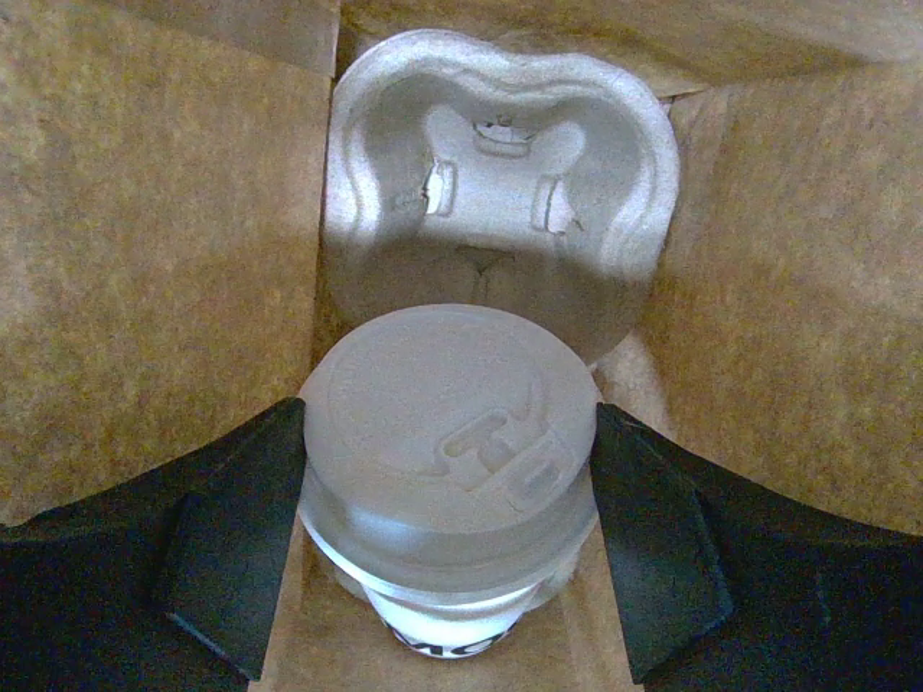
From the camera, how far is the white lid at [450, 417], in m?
0.143 m
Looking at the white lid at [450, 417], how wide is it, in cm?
6.5 cm
